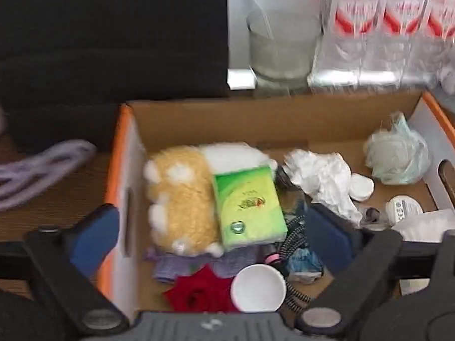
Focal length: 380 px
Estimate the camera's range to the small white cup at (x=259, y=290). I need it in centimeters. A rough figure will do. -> About 26 cm.
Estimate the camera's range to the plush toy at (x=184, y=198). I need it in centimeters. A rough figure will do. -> About 29 cm.
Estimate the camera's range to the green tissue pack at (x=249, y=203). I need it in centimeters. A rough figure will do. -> About 29 cm.
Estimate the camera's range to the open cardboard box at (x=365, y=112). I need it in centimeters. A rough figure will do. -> About 38 cm.
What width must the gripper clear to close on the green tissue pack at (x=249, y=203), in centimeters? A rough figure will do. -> Around 5 cm across.
